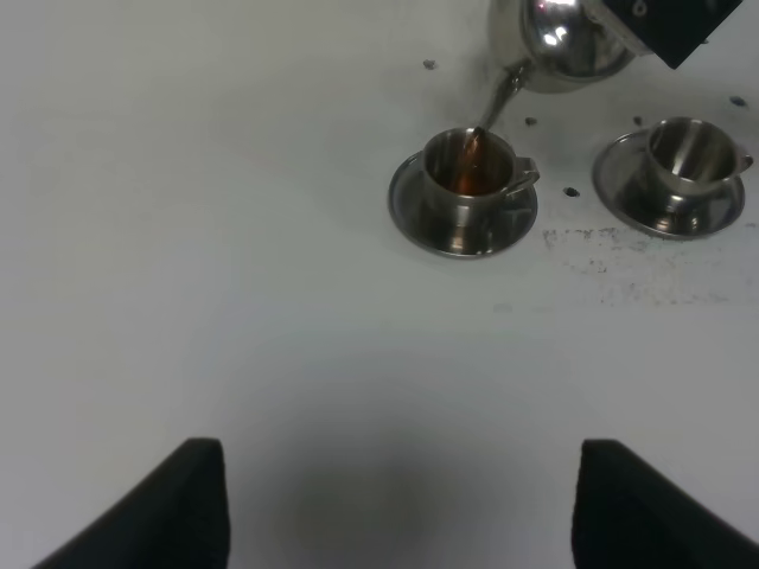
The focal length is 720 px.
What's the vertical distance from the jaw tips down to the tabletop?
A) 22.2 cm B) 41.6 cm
A
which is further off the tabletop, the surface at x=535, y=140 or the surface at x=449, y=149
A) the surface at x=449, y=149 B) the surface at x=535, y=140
A
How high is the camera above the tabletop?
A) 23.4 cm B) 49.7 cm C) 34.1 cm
C
